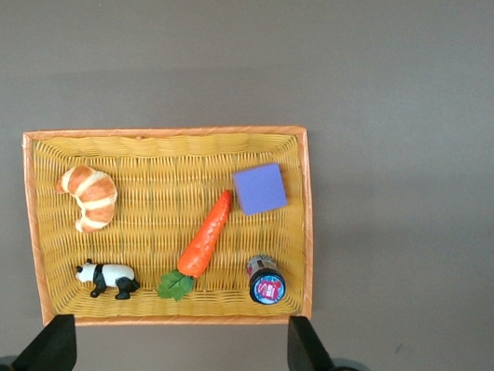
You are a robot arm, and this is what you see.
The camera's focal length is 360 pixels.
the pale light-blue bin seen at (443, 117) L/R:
No pale light-blue bin visible
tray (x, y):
(165, 132)
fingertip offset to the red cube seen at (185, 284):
Not in the image
